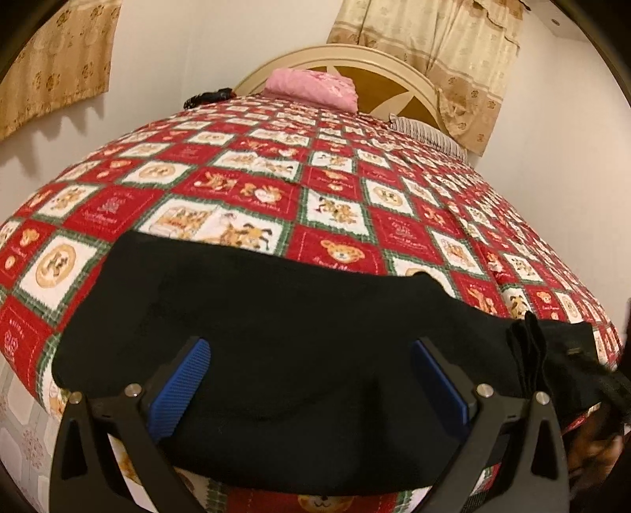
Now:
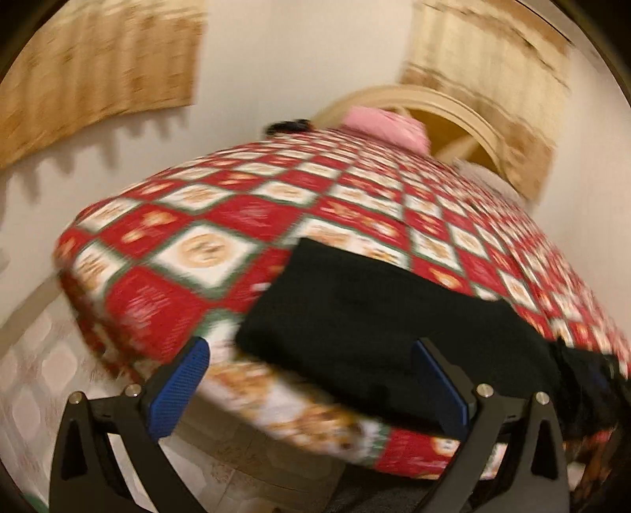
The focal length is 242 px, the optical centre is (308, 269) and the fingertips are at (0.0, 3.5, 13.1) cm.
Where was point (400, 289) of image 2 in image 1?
[253, 288]
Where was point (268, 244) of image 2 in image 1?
[110, 244]
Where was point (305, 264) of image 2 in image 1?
[115, 269]
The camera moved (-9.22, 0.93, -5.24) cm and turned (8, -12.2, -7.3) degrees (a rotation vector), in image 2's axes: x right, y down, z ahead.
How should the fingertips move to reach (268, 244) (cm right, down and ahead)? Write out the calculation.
In image 1: (110, 244)
Lens distortion: too large to triangulate
Depth by eye: about 25.2 cm
Right of the camera = (x - centre x) * depth / focal length = (268 - 308) * 25.2 / 242 = -4.2 cm
Down from the camera = (y - centre y) * depth / focal length = (244 - 269) * 25.2 / 242 = -2.6 cm
From the fingertips = (right, down, depth) - fingertips = (-4.2, -2.6, 25.2) - (0.0, 3.5, 13.1) = (-4.2, -6.1, 12.1) cm
Between the fingers? no
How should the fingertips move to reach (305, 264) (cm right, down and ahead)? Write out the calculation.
In image 1: (115, 269)
Lens distortion: too large to triangulate
Depth by eye: about 19.8 cm
Right of the camera = (x - centre x) * depth / focal length = (305 - 308) * 19.8 / 242 = -0.2 cm
Down from the camera = (y - centre y) * depth / focal length = (264 - 269) * 19.8 / 242 = -0.4 cm
From the fingertips = (right, down, depth) - fingertips = (-0.2, -0.4, 19.8) - (0.0, 3.5, 13.1) = (-0.2, -3.9, 6.7) cm
Between the fingers? no
